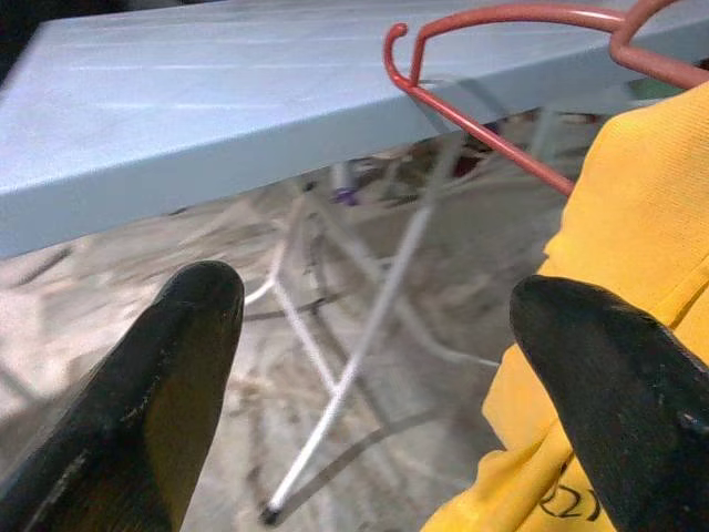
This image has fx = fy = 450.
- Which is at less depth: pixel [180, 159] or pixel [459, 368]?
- pixel [180, 159]
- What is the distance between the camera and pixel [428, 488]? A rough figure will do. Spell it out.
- thirty-three inches
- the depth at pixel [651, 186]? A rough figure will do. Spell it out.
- six inches
